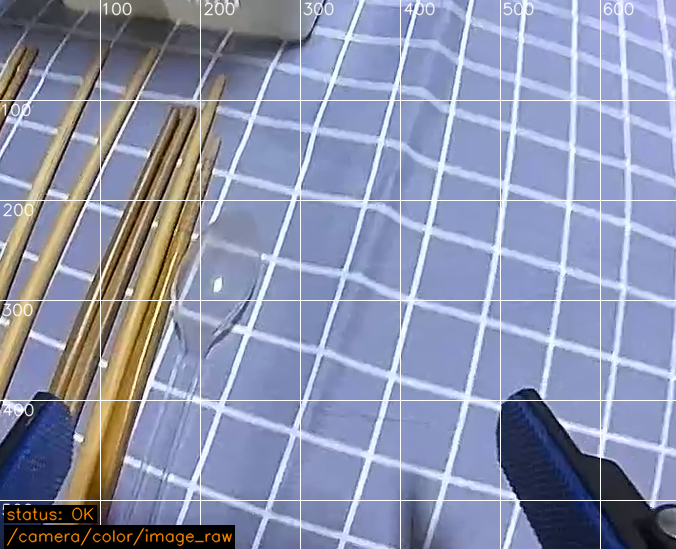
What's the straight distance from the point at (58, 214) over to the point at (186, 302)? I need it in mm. 64
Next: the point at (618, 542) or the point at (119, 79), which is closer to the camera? point at (618, 542)
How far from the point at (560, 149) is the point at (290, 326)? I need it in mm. 130
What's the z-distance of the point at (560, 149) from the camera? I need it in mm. 225
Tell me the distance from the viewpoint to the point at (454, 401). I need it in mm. 190
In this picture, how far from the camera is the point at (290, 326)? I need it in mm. 197
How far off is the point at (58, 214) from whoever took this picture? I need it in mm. 207
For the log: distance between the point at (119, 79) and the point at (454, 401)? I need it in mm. 190
